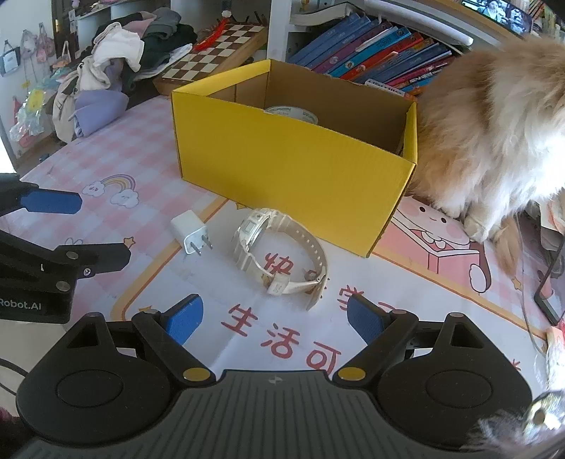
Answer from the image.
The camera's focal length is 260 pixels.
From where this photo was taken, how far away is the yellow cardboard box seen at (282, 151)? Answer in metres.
0.218m.
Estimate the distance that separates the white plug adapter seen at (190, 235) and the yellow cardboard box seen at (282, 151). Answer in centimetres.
10.9cm.
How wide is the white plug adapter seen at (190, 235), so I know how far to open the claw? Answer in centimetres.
3.0cm.
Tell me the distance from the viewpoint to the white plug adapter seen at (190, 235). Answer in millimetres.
227mm.
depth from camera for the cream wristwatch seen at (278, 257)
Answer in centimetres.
24.9cm.
